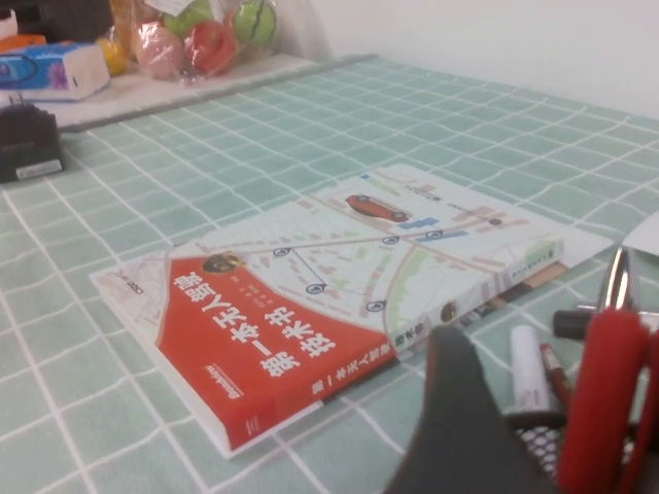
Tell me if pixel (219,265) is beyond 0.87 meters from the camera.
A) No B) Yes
A)
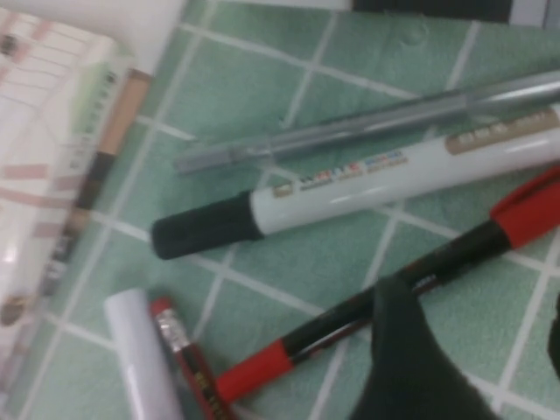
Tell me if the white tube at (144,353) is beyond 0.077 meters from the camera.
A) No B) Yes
B)
